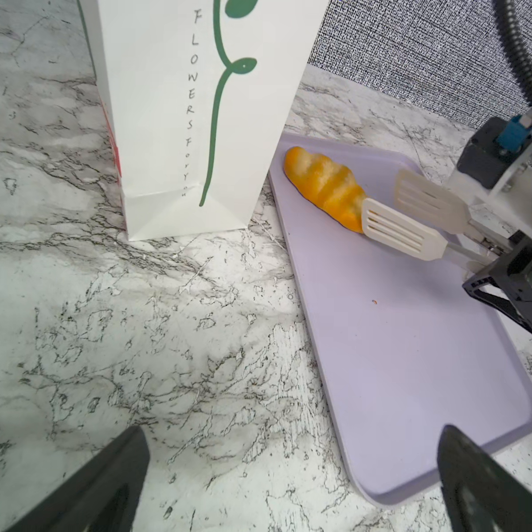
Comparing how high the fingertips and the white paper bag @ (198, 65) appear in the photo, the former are lower.
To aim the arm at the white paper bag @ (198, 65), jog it 47 mm left and 109 mm up.
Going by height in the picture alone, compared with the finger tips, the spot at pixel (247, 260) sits higher.
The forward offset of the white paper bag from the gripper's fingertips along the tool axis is 131 mm.
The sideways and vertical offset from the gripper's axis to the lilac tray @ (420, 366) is 138 mm right and 132 mm down.
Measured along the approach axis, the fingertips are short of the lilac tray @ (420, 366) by 172 mm.
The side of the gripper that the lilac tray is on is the right.
